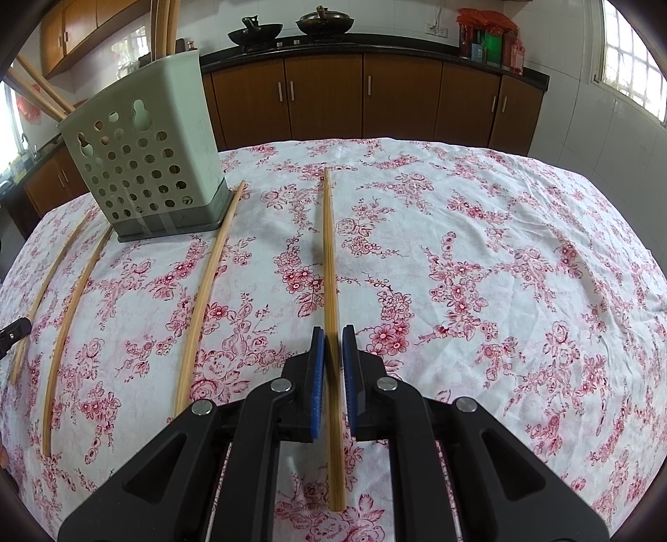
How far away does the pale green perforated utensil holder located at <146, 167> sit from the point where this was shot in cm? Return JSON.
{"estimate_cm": 14.4}
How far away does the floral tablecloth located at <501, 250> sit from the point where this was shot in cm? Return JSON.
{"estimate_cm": 17.3}
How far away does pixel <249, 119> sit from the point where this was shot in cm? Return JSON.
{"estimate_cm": 113.9}
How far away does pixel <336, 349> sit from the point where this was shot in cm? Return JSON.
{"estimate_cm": 12.5}
